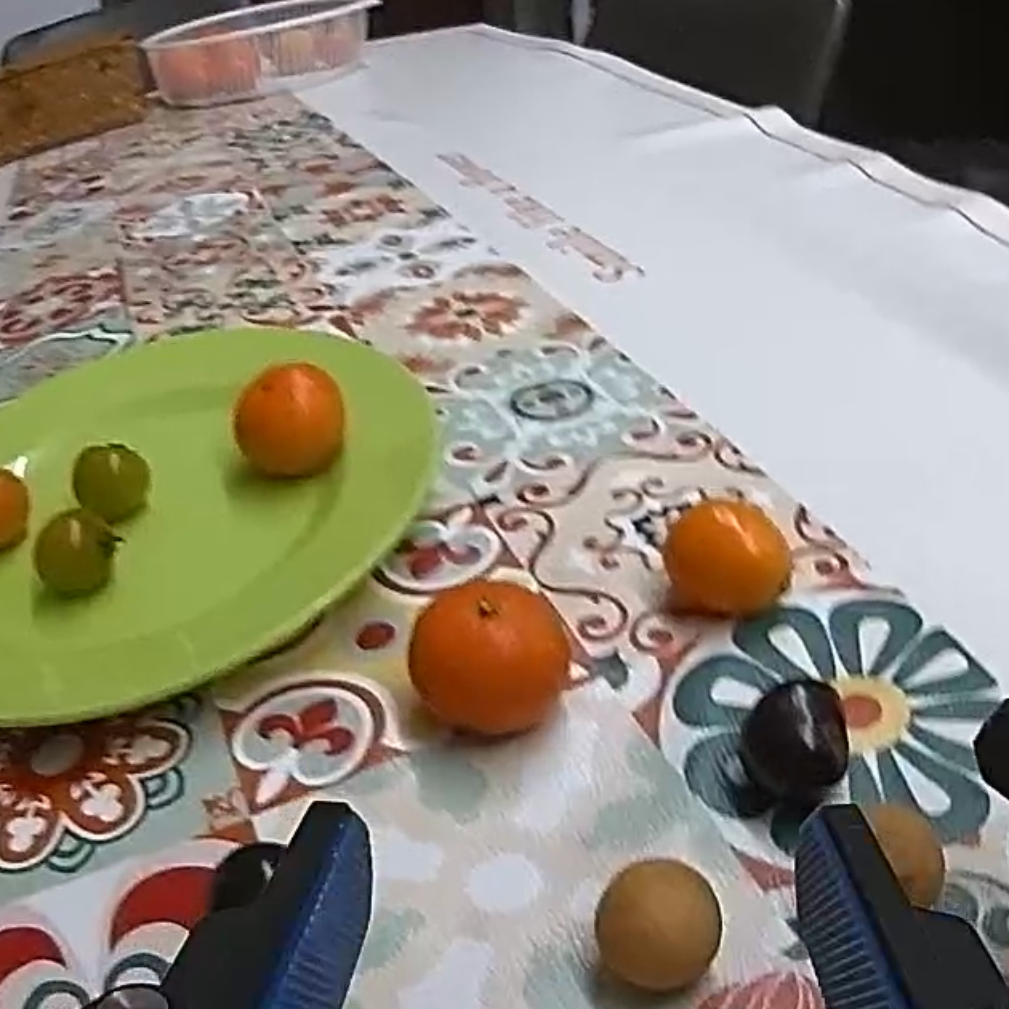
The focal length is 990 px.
If detections are sorted by top-left-origin y in ascending order, which comes first, the smaller orange fruit at [287, 422] or the small orange fruit at [492, 646]?
the smaller orange fruit
After a horizontal flip of the picture, which one should I tell a viewer is the leftmost, the small orange fruit at [492, 646] or the smaller orange fruit at [287, 422]?
the small orange fruit
If the photo were cut along a vertical line running between the small orange fruit at [492, 646] and the smaller orange fruit at [287, 422], which piece would hold the smaller orange fruit at [287, 422], the left or right one?
left
